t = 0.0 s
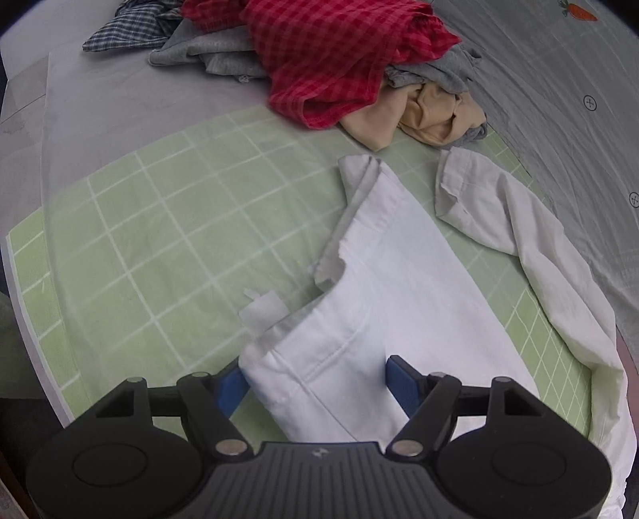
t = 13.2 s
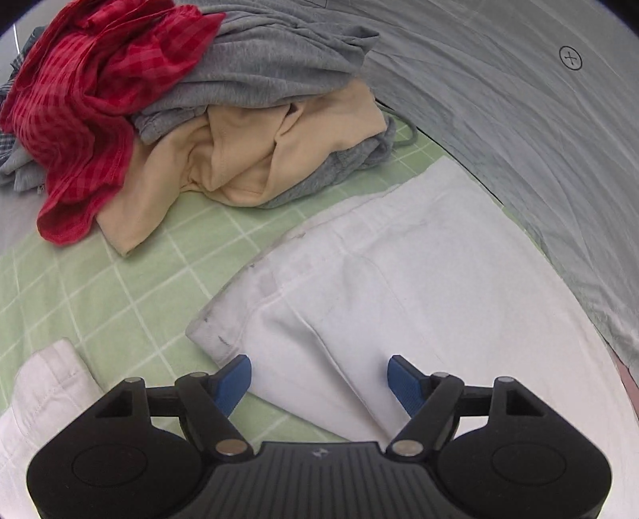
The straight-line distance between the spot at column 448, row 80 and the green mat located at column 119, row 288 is 41 centimeters.
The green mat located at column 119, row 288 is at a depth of 17 centimeters.
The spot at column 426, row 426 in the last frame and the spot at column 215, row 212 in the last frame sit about 20 centimeters from each other.
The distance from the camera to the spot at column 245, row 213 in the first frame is 21 centimeters.
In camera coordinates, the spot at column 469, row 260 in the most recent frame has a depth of 22 centimeters.
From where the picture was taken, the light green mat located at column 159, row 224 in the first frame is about 18 centimeters away.
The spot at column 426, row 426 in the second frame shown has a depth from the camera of 7 centimeters.
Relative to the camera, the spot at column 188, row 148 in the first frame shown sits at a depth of 21 centimeters.
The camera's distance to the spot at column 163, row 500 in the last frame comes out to 4 centimeters.
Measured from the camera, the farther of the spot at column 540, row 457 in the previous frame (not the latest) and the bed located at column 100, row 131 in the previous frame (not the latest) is the bed located at column 100, row 131 in the previous frame (not the latest).
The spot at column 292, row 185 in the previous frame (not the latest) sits 23 centimeters from the camera.
